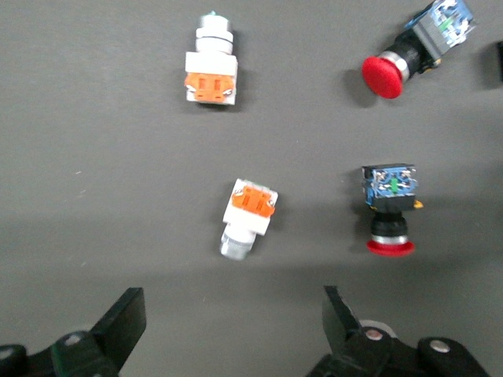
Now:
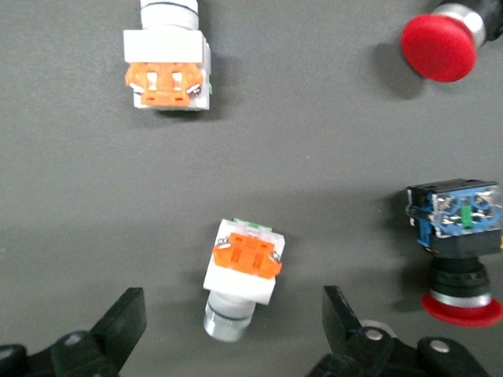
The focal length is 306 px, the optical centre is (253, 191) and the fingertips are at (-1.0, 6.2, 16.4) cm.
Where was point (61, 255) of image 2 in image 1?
[121, 197]
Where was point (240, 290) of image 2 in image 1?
[247, 224]
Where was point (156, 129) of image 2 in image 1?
[196, 115]
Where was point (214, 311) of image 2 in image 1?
[229, 237]
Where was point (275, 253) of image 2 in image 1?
[271, 201]
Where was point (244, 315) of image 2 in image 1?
[248, 242]
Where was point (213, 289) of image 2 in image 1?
[229, 222]
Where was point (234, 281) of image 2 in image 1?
[243, 218]
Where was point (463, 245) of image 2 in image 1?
[391, 203]
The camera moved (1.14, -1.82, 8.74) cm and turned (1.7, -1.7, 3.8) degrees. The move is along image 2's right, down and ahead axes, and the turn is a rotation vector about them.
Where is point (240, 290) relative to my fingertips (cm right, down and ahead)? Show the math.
Same point in image 1: (247, 224)
Lens distortion: small
With the camera's turn undone = (247, 224) rotated by (-1.7, 1.7, -3.8) degrees = (259, 233)
Disparity in y = 233 − 290 = -57 px
Pixels from centre = 233 − 191 = 42 px
Depth = (focal length × move down − pixels from centre × move ahead) ÷ disparity = (306 × (-1.82) − 42 × 8.74) ÷ (-57) = (-556.92 − 367.08) ÷ (-57) = -924 ÷ (-57) = 16.2 cm
Right of the camera = (x − centre x) × depth ÷ focal length = (240 − 253) × 16.2 ÷ 306 = -0.7 cm
Down from the camera = (y − centre y) × depth ÷ focal length = (290 − 191) × 16.2 ÷ 306 = 5.2 cm
Offset = (right, down, depth) − fingertips = (-0.7, 5.2, 16.2) − (-1.0, 6.2, 16.4) = (0.3, -1.0, -0.2) cm
If I closed now, would that point be between the fingertips? yes
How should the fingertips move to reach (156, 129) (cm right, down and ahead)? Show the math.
Same point in image 1: (196, 115)
Lens distortion: small
With the camera's turn undone = (196, 115) rotated by (-1.7, 1.7, -3.8) degrees = (201, 129)
Disparity in x = 201 − 156 = 45 px
Pixels from centre = 201 − 253 = -52 px
Depth = (focal length × move right − pixels from centre × move ahead) ÷ disparity = (306 × 1.14 − (-52) × 8.74) ÷ 45 = (348.84 − (-454.48)) ÷ 45 = 803.32 ÷ 45 = 17.9 cm
Right of the camera = (x − centre x) × depth ÷ focal length = (156 − 253) × 17.9 ÷ 306 = -5.7 cm
Down from the camera = (y − centre y) × depth ÷ focal length = (129 − 191) × 17.9 ÷ 306 = -3.6 cm
Offset = (right, down, depth) − fingertips = (-5.7, -3.6, 17.9) − (-1.0, 6.2, 16.4) = (-4.7, -9.8, 1.5) cm
If I closed now, would that point be between the fingertips? no
